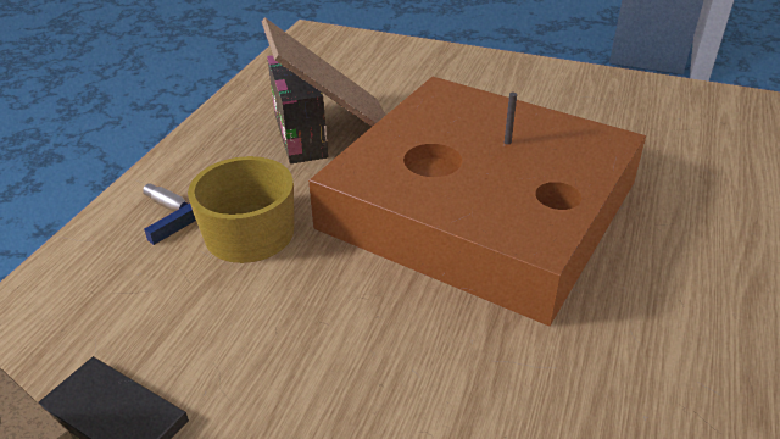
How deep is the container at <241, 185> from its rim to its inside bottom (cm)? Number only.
4.3
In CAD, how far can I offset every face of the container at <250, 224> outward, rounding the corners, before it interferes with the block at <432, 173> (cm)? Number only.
1.2
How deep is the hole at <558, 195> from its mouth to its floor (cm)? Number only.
2.0
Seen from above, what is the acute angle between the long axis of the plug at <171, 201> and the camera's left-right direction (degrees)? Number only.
35
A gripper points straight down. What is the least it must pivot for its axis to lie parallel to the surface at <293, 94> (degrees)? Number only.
89
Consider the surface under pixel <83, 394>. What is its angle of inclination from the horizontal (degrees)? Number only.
0
